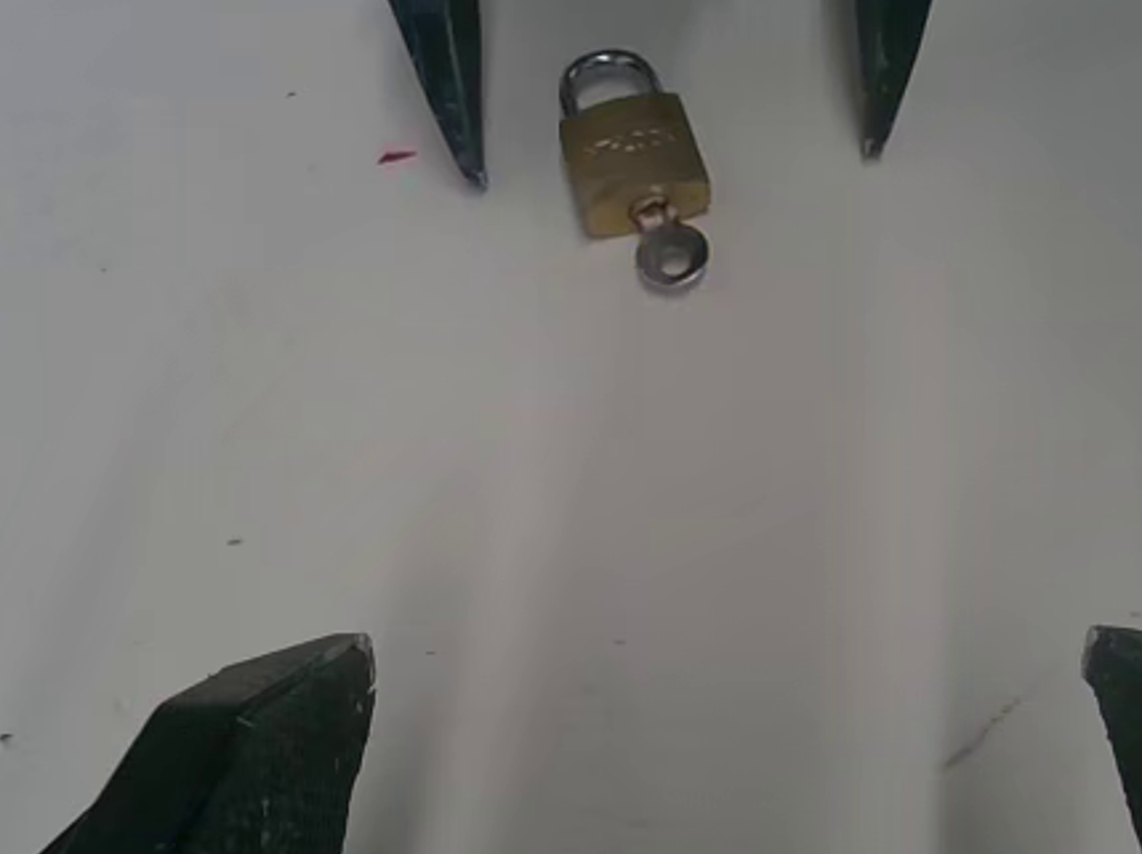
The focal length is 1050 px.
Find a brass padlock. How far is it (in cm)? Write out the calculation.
Pixel: (634, 166)
Edges: (573, 189), (698, 151)
Apparent span = √((698 − 573)² + (189 − 151)²) = 131 px
Real span ≈ 2.2 cm
Distance from the camera = focal length × real span ÷ apparent span = 1050 × 2.2 ÷ 131 = 17.6 cm
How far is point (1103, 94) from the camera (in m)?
0.19
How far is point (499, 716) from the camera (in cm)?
14.8
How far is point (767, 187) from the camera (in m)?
0.19
